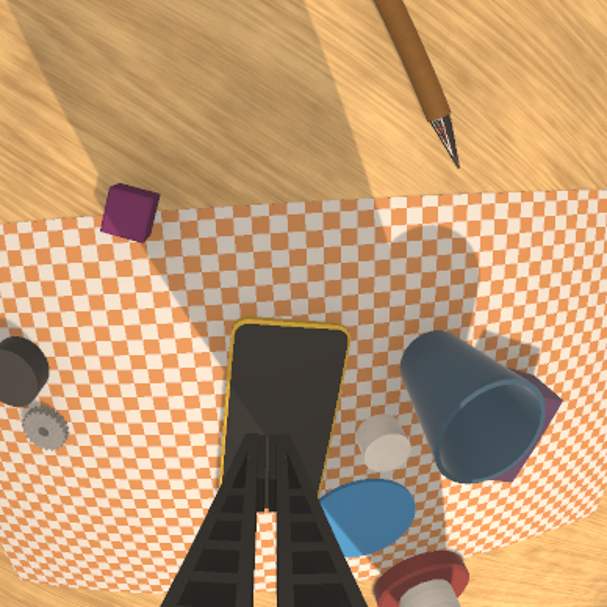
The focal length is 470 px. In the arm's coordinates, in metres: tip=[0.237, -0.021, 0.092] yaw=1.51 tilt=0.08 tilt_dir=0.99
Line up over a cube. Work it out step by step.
Cube: at (130, 211)
Spot straight below the gripper: (251, 280)
Offset right in the picture ≈ -0.064 m
Offset up in the picture ≈ 0.044 m
Picture right, in the arm's axes = (cos(yaw), sin(yaw)) = (cos(1.51), sin(1.51)) = (0.061, 0.998)
Picture up, in the arm's axes = (-sin(yaw), cos(yaw)) = (-0.998, 0.061)
Move = offset right × picture right + offset up × picture up = -0.064 × (0.061, 0.998) + 0.044 × (-0.998, 0.061) = (-0.048, -0.061) m
Target = tip + move = (0.237, -0.021) + (-0.048, -0.061) = (0.189, -0.082) m
Length of the move = √((-0.048)² + (-0.061)²) = 0.078 m
Lined up already (within 0.02 m)? 0.078 ≥ 0.02, so no
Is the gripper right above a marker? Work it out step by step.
Marker: at (412, 55)
Spot straight below the gripper: (251, 280)
Offset right in the picture ≈ 0.086 m
Offset up in the picture ≈ 0.131 m
Picture right, in the arm's axes = (cos(yaw), sin(yaw)) = (cos(1.51), sin(1.51)) = (0.061, 0.998)
Picture up, in the arm's axes = (-sin(yaw), cos(yaw)) = (-0.998, 0.061)
Move = offset right × picture right + offset up × picture up = 0.086 × (0.061, 0.998) + 0.131 × (-0.998, 0.061) = (-0.125, 0.094) m
Target = tip + move = (0.237, -0.021) + (-0.125, 0.094) = (0.112, 0.073) m
Length of the move = √((-0.125)² + 0.094²) = 0.156 m
Lined up (within 0.02 m)? 0.156 ≥ 0.02, so no
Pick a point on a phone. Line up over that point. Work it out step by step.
Phone: at (285, 388)
Spot straight below the gripper: (251, 280)
Offset right in the picture ≈ 0.021 m
Offset up in the picture ≈ -0.068 m
Picture right, in the arm's axes = (cos(yaw), sin(yaw)) = (cos(1.51), sin(1.51)) = (0.061, 0.998)
Picture up, in the arm's axes = (-sin(yaw), cos(yaw)) = (-0.998, 0.061)
Move = offset right × picture right + offset up × picture up = 0.021 × (0.061, 0.998) + (-0.068) × (-0.998, 0.061) = (0.069, 0.017) m
Target = tip + move = (0.237, -0.021) + (0.069, 0.017) = (0.306, -0.004) m
Length of the move = √(0.069² + 0.017²) = 0.071 m
Lined up already (within 0.02 m)? 0.071 ≥ 0.02, so no
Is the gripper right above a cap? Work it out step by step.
Cap: at (382, 443)
Spot straight below the gripper: (251, 280)
Offset right in the picture ≈ 0.083 m
Offset up in the picture ≈ -0.103 m
Picture right, in the arm's axes = (cos(yaw), sin(yaw)) = (cos(1.51), sin(1.51)) = (0.061, 0.998)
Picture up, in the arm's axes = (-sin(yaw), cos(yaw)) = (-0.998, 0.061)
Move = offset right × picture right + offset up × picture up = 0.083 × (0.061, 0.998) + (-0.103) × (-0.998, 0.061) = (0.108, 0.077) m
Target = tip + move = (0.237, -0.021) + (0.108, 0.077) = (0.345, 0.056) m
Length of the move = √(0.108² + 0.077²) = 0.133 m
Lined up (within 0.02 m)? 0.133 ≥ 0.02, so no
